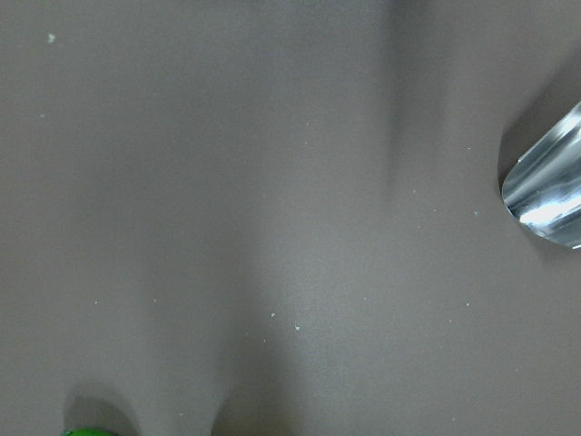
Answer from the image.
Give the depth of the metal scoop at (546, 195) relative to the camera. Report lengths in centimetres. 26.3
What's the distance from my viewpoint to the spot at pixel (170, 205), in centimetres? 28.0
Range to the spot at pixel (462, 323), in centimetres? 29.0
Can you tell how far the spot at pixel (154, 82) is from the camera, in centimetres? 26.8
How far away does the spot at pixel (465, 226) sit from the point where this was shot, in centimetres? 27.9
